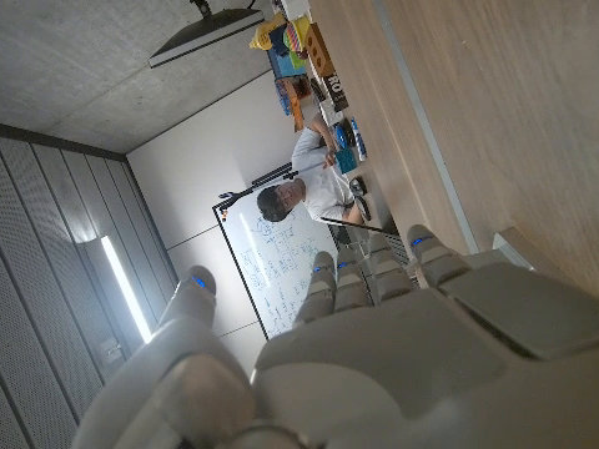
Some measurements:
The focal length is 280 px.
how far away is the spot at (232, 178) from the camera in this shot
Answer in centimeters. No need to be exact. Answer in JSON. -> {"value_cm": 229}
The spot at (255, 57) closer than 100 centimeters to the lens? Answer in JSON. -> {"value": false}
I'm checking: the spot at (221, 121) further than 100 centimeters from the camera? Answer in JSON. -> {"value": true}
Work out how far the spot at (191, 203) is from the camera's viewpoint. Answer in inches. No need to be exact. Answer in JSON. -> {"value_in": 91}
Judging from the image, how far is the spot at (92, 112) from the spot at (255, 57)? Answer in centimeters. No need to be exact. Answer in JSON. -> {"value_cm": 113}
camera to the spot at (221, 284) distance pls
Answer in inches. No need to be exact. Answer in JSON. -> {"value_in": 91}
